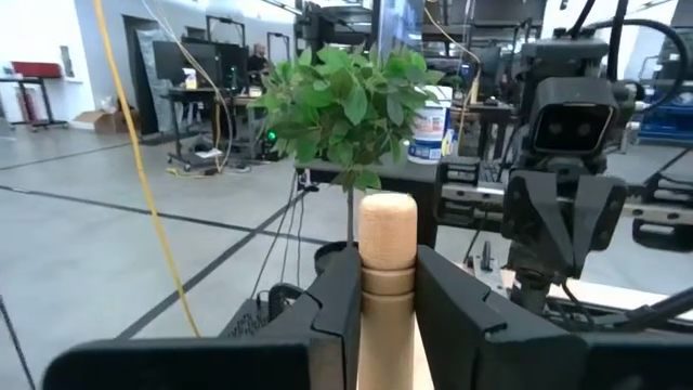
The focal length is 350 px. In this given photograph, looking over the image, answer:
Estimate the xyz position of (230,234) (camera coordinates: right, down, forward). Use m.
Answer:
(-0.926, 0.276, 2.722)

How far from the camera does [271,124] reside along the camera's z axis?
0.44m

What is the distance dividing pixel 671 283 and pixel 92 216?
4.31 meters

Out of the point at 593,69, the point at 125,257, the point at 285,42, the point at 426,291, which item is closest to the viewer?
the point at 426,291

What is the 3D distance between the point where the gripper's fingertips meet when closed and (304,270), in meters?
2.24

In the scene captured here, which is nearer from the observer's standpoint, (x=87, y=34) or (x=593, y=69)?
(x=593, y=69)

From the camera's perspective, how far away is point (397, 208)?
98 millimetres

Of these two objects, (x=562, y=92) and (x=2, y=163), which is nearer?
(x=562, y=92)

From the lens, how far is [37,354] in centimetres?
156.7

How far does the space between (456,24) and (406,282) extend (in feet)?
15.41

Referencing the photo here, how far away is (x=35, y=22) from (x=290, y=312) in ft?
23.17

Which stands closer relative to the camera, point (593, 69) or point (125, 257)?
point (593, 69)

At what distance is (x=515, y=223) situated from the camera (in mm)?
263

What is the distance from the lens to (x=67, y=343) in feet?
5.35

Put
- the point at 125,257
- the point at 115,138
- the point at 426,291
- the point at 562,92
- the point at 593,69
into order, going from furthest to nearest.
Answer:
the point at 115,138 > the point at 125,257 > the point at 593,69 > the point at 562,92 > the point at 426,291

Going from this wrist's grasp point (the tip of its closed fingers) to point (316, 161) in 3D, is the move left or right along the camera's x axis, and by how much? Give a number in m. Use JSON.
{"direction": "left", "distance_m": 0.104}

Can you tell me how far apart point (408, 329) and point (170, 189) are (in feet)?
13.02

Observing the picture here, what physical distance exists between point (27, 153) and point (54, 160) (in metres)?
0.50

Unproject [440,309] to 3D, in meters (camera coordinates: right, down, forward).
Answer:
(0.020, 0.024, 0.077)

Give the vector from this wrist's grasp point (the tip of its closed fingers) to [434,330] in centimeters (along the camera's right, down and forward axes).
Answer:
(1.0, 1.1, -2.9)

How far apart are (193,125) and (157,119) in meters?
0.87

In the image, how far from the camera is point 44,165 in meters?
4.22

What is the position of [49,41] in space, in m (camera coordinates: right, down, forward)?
(-4.374, -2.292, 5.061)

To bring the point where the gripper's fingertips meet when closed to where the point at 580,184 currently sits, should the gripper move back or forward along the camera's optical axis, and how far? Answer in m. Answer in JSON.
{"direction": "forward", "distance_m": 0.128}

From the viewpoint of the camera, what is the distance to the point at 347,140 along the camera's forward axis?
0.44 meters

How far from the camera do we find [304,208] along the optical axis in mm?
3250

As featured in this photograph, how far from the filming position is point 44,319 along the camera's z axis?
177.6cm
